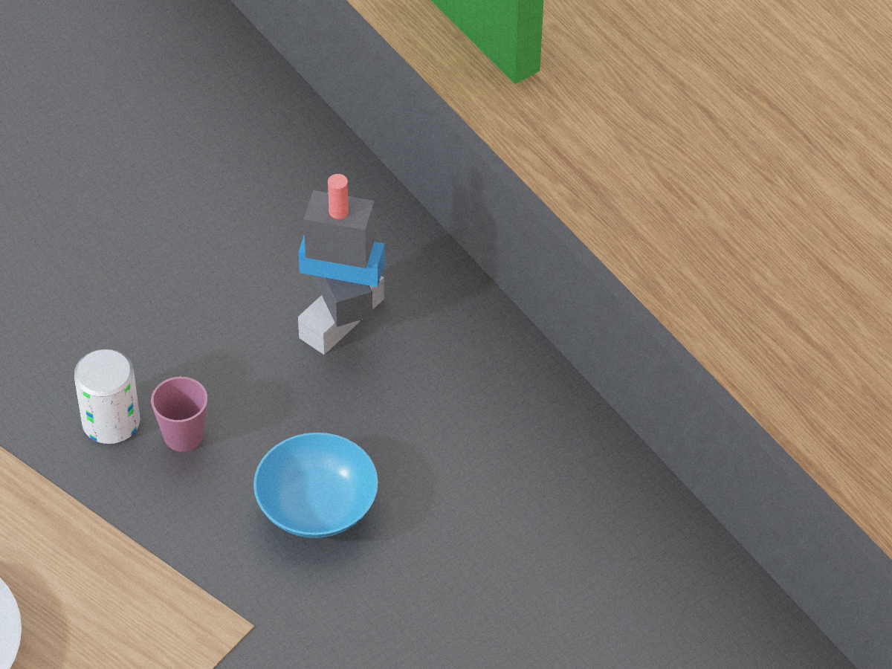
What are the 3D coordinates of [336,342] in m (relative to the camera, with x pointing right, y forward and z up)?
(-0.144, 3.571, -0.010)

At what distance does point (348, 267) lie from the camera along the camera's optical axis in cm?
348.7

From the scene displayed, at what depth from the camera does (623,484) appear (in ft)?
11.283

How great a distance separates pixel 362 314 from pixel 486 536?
349mm

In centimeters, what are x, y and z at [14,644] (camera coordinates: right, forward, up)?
(-51.3, 324.3, -36.8)

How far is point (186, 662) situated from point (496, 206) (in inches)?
28.29

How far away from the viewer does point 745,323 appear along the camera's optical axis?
4.688 meters

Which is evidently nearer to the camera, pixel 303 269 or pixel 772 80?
pixel 303 269

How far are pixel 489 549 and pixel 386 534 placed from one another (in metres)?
0.130

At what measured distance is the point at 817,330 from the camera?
468.0 cm

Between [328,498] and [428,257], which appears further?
[428,257]

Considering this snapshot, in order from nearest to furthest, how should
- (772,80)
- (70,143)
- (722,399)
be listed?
(722,399) → (70,143) → (772,80)

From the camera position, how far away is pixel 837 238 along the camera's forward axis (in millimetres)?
4807

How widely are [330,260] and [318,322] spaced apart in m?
0.102

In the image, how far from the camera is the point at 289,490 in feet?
11.231

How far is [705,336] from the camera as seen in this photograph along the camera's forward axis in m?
4.670

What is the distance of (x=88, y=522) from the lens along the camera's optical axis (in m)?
3.394
